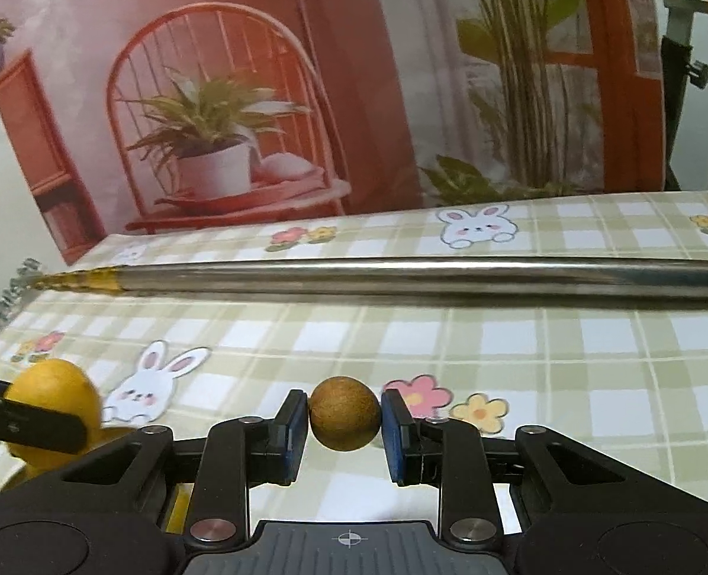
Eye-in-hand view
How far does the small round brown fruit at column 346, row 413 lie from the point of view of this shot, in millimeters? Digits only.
132

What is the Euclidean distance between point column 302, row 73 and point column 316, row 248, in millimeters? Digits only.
319

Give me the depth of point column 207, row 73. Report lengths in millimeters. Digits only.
613

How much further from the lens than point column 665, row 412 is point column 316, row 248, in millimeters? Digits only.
254

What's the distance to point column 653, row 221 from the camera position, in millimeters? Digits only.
337

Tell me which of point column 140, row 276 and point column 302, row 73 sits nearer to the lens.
point column 140, row 276

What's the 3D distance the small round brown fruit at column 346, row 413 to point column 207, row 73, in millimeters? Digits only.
653

